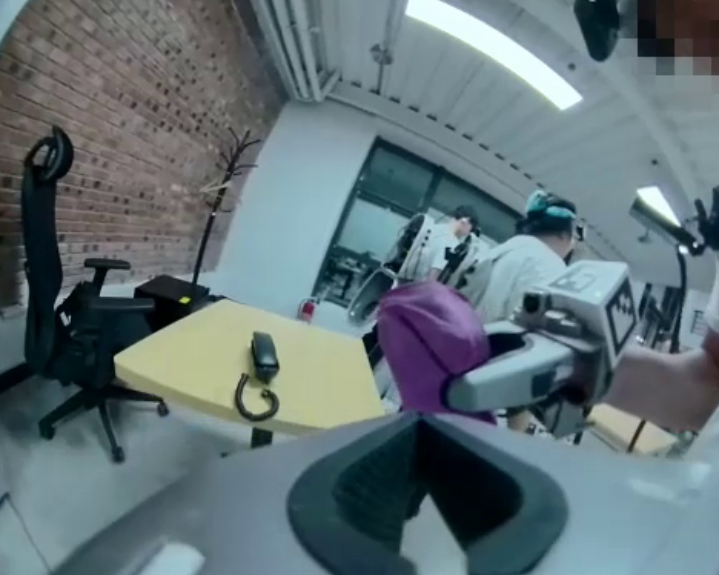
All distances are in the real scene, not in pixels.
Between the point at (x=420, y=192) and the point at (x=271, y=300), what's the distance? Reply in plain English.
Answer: Straight line: 2.22 metres.
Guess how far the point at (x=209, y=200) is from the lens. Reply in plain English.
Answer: Estimated at 1.94 metres.
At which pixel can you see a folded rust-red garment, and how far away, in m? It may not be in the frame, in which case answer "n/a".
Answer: n/a
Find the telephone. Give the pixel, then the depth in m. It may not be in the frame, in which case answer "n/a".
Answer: (x=266, y=354), 0.51 metres
